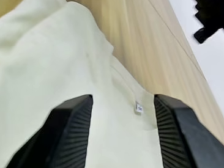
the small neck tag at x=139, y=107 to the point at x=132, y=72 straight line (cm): 6.4
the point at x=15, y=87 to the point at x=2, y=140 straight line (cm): 4.4
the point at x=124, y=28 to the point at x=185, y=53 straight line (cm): 35.1
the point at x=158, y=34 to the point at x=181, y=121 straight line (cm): 47.5
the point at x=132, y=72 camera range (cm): 31.4
